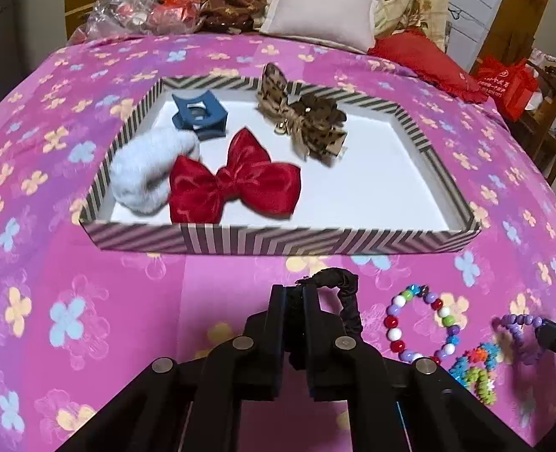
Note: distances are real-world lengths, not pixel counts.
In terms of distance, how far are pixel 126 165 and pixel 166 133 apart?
49 millimetres

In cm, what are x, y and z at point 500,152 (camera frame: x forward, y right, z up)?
(41.4, 50.4, 16.9)

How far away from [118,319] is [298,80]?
0.41 meters

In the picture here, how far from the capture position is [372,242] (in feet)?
0.59

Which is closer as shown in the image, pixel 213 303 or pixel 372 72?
pixel 213 303

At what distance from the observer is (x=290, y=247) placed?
17.8 centimetres

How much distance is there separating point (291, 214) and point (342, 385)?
14.9 cm

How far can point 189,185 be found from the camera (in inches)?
7.47

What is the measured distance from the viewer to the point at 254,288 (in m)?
0.17

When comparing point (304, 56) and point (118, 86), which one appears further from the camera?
point (304, 56)

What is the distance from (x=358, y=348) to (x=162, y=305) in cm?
13.2

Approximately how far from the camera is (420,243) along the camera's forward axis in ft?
0.62

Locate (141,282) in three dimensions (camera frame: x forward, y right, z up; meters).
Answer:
(0.163, -0.097, -0.039)

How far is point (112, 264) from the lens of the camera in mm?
166

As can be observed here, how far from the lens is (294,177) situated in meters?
0.21

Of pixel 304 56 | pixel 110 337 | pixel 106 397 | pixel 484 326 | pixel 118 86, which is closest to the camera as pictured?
pixel 106 397

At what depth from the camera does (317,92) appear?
1.004 feet

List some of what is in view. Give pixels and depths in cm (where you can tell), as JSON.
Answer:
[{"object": "striped tray", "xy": [277, 240], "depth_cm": 16.9}, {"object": "red cushion", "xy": [422, 60], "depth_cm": 59.6}, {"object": "red bow", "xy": [231, 182], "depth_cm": 19.9}, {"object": "black scrunchie band", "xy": [343, 283]}, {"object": "leopard bow", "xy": [303, 115], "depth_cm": 27.3}]
